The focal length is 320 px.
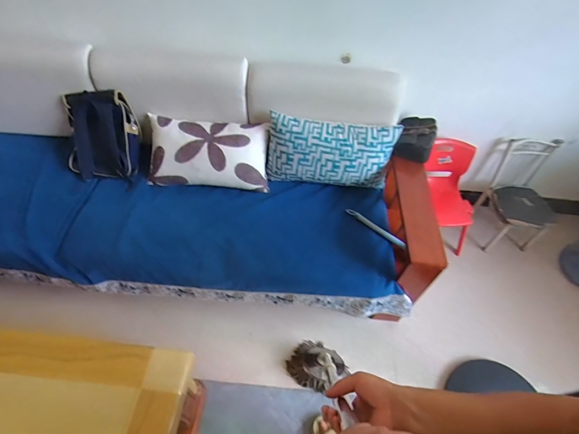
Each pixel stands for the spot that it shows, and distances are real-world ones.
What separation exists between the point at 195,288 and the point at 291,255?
37.6cm

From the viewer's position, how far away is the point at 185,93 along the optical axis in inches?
51.70

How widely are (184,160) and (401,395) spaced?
1.08 m

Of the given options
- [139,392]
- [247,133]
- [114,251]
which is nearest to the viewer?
[139,392]

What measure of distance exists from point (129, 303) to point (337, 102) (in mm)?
1195

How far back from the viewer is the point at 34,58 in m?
1.26

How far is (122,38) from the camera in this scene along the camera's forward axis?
119.0 centimetres

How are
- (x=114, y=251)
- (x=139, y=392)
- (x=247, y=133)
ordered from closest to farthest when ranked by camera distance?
1. (x=139, y=392)
2. (x=114, y=251)
3. (x=247, y=133)

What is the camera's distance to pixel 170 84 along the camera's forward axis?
129.2 centimetres

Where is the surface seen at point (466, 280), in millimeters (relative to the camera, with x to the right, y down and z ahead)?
(940, 336, 1719)

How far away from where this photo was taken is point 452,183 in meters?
1.55

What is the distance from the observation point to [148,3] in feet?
3.69

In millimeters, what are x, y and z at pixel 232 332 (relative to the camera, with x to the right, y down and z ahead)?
(-234, 476, 1325)

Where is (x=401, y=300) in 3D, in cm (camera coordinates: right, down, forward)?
(40.6, 30.4, 117.0)

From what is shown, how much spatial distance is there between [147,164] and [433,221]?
112.7 centimetres

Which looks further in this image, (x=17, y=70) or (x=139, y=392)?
(x=17, y=70)

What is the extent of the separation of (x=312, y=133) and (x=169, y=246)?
2.157ft

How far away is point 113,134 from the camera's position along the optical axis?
1267 millimetres

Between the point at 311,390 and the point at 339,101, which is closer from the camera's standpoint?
the point at 311,390

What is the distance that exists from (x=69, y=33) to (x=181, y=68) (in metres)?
0.40

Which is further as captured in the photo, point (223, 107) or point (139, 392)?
point (223, 107)

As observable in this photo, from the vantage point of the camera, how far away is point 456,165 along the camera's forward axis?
1.50 m

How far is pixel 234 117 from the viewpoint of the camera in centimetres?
134.9
